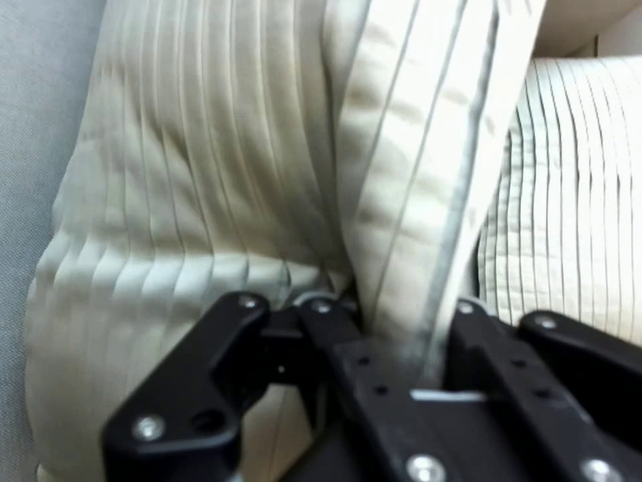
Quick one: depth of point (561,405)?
approx. 8.7 centimeters
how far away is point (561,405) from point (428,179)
approx. 6.1 centimeters
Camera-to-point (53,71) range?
approx. 31.9 centimeters
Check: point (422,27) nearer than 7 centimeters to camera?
no
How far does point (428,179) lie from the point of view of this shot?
approx. 12.8 centimeters
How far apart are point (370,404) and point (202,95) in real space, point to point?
approx. 11.7 centimeters
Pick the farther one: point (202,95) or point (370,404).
point (202,95)
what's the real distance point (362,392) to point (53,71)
approx. 32.9 centimeters
